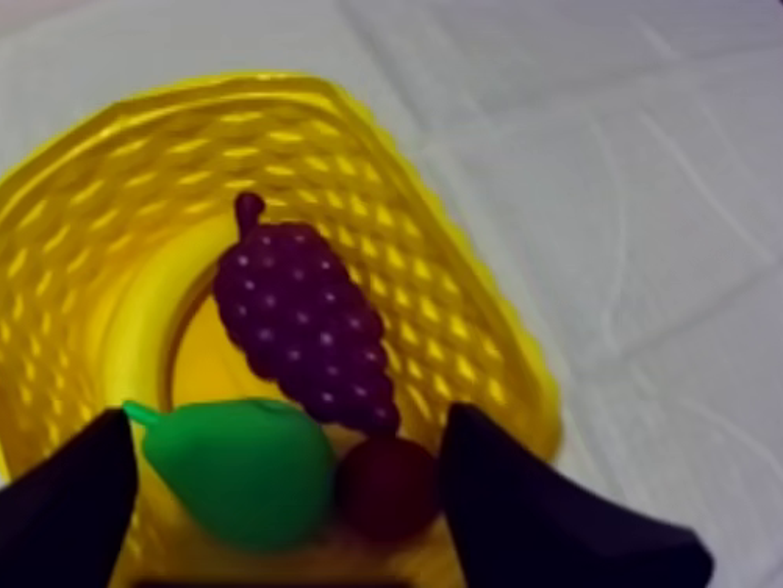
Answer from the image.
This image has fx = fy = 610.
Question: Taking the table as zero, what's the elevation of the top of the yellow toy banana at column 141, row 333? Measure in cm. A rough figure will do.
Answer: 5 cm

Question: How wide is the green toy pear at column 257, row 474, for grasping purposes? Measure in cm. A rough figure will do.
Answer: 7 cm

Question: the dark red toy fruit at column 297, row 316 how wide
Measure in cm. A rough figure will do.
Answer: 6 cm

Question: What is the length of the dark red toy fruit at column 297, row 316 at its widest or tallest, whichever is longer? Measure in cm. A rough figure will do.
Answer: 11 cm

